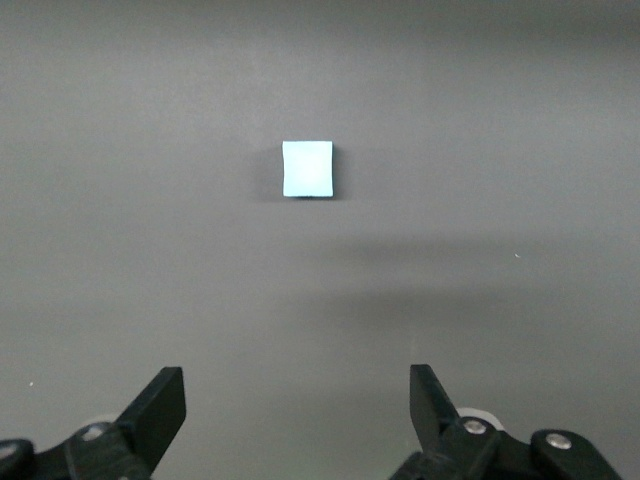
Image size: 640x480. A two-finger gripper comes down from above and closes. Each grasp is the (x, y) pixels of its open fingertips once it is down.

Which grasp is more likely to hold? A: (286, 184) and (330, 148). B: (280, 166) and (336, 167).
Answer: B

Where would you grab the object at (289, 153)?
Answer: [[277, 169], [339, 169]]

